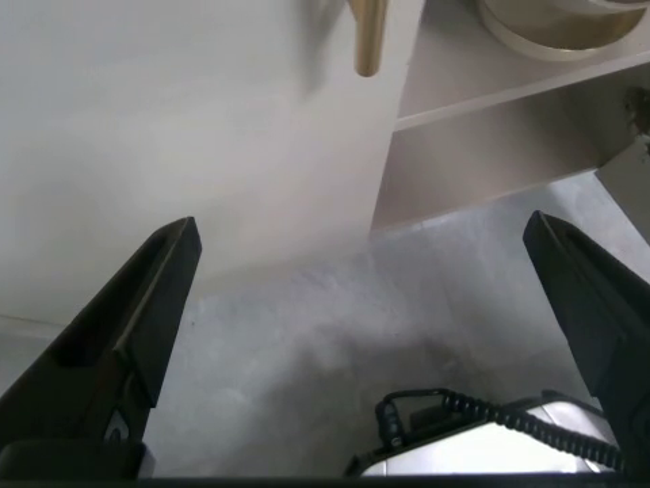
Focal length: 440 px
Input: Judge whether the floor seen at (306, 339) lies more than 0.5 metres away from the camera. Return a boolean.
Output: true
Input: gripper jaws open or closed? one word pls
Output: Open
Input: what depth is the spot at pixel (415, 344) at
Output: roughly 0.718 metres
Input: In three-dimensional space, how far apart are the floor seen at (306, 339) and the spot at pixel (415, 344)?
Output: roughly 0.177 metres
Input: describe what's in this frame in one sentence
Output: Two black gripper jaws are spread above a grey floor, with a white cabinet-like panel with a gold handle, pale shelving on the right, and a white and black device with a coiled black cable at the bottom.
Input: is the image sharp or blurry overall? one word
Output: Blurry
Input: Let me know how far beyond the spot at pixel (486, 58) the spot at pixel (413, 338) sits along the viewing direction.
Output: roughly 0.341 metres
